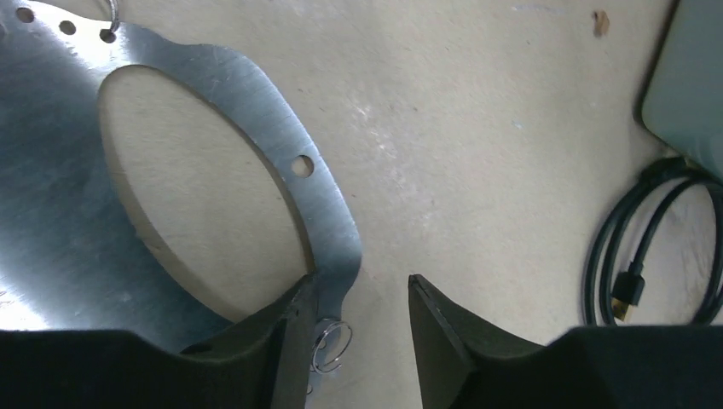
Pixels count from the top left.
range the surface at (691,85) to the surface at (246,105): 23cm
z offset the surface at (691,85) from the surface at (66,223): 7cm
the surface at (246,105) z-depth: 14cm
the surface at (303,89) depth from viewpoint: 15cm
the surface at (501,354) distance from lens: 7cm
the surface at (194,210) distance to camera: 14cm
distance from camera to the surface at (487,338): 8cm
